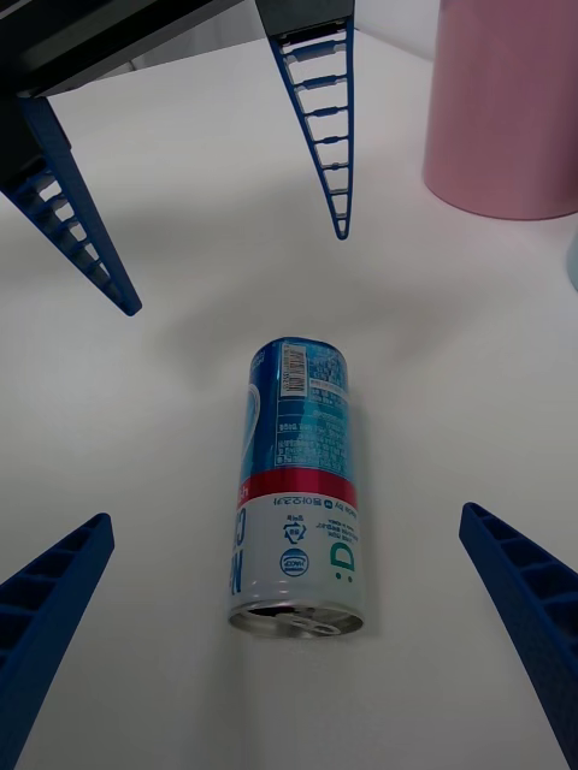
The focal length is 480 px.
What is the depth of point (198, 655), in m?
0.197
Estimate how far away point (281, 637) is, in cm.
19.8
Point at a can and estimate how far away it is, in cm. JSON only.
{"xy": [295, 542], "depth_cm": 17.4}
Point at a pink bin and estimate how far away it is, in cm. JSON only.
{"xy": [505, 105], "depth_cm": 31.8}
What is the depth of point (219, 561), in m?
0.222
